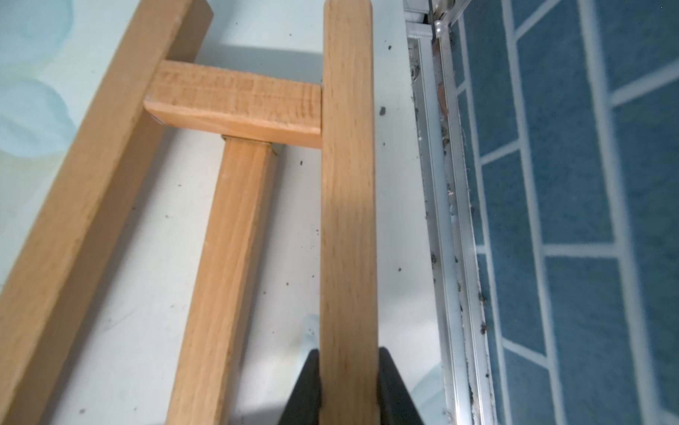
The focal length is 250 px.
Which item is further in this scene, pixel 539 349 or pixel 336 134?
pixel 539 349

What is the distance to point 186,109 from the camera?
9.6 centimetres

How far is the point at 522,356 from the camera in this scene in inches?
6.51

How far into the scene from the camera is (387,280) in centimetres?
13.2

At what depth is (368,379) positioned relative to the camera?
2.88 inches

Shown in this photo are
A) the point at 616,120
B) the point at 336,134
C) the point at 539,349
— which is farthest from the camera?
the point at 539,349

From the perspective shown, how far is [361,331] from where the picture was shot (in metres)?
0.08

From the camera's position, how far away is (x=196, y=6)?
0.11m

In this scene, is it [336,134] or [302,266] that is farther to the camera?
[302,266]

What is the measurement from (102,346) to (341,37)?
152 mm

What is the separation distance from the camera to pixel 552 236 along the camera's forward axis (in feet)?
0.47

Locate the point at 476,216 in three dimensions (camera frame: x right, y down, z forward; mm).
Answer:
(114, 3, 205)

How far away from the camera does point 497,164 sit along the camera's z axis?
0.601 ft

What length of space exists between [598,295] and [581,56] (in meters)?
0.11

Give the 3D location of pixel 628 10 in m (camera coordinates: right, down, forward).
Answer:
(0.128, -0.083, 0.110)

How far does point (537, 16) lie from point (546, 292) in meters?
0.15

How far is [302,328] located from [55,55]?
15.9 centimetres
